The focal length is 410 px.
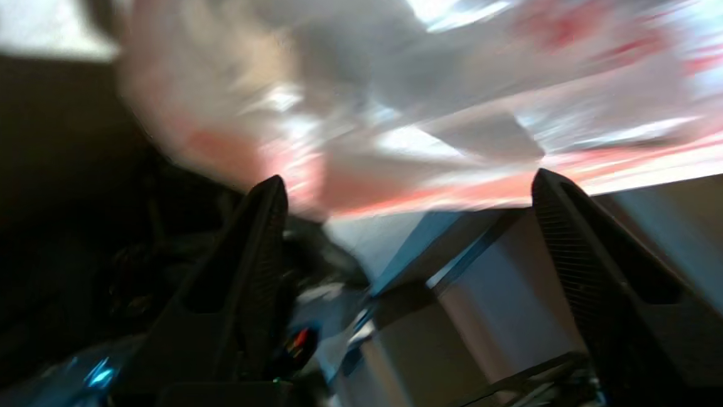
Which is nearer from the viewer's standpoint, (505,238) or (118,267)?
(118,267)

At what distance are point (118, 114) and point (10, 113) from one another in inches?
3.52

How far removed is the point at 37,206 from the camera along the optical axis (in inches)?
19.32

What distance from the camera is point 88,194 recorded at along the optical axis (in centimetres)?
50.7

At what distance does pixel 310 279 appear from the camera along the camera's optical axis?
430 millimetres

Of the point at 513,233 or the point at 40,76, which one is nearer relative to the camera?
the point at 40,76

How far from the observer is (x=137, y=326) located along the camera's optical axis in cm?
33.5

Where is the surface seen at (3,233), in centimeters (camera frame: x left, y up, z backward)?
(42.7, -3.6, -49.5)

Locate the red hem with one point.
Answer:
(449,191)

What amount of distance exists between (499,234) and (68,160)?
3.650ft

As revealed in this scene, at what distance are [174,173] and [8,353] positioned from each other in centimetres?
20.7

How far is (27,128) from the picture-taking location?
418 millimetres

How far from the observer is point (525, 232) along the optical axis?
1.193 m

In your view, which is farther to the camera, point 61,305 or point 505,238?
point 505,238

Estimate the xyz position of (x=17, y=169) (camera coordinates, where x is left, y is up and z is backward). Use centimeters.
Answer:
(37.0, 3.7, -44.7)

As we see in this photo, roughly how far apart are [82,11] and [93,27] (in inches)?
0.63

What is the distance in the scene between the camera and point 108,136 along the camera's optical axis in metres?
0.463

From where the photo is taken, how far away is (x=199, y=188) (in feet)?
1.461
